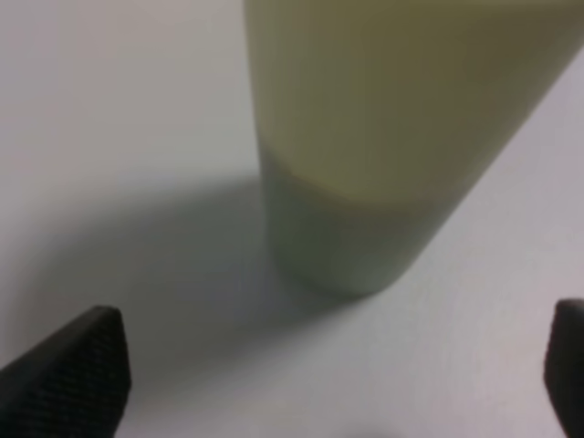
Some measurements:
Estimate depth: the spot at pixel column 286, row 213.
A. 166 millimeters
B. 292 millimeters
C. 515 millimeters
A.
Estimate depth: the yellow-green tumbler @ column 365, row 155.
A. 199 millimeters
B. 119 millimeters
B.
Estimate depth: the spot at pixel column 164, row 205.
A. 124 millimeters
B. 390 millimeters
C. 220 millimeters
C.
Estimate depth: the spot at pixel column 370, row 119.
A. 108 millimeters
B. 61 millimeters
A.
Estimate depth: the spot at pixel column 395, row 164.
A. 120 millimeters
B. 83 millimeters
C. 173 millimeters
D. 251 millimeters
A.
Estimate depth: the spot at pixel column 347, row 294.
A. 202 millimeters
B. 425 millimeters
A.
